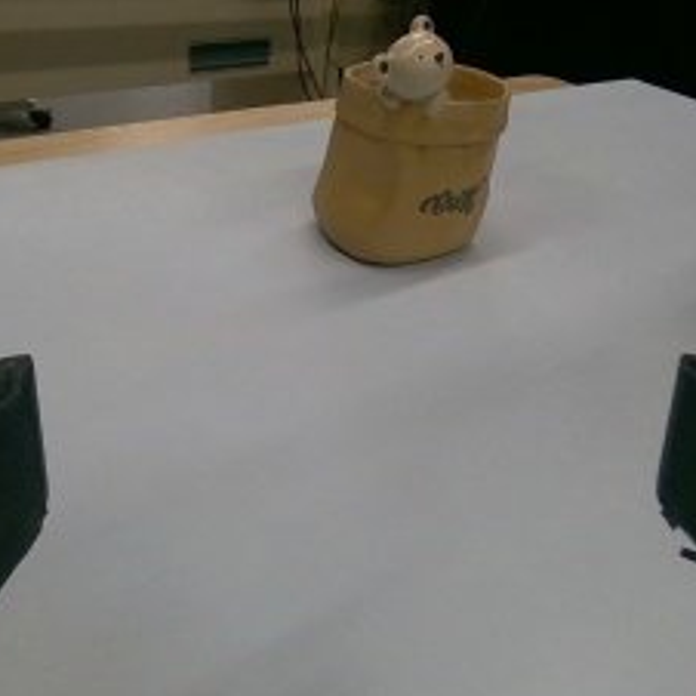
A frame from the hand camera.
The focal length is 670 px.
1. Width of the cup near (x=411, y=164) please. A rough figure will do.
Something like 8 centimetres.
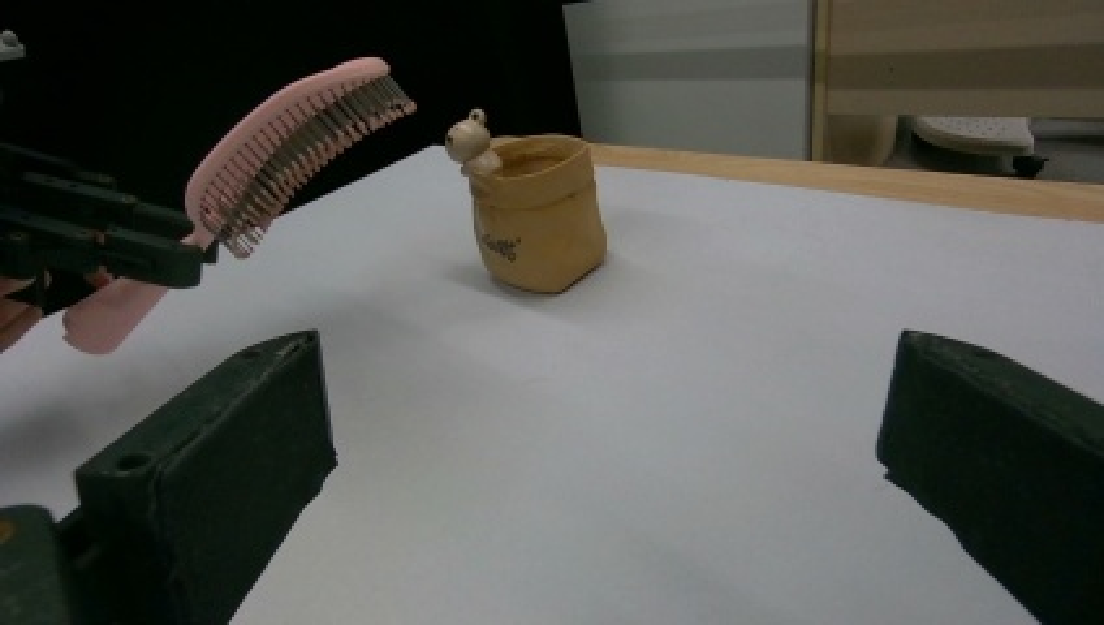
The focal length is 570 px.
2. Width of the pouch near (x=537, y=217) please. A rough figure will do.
Something like 7 centimetres.
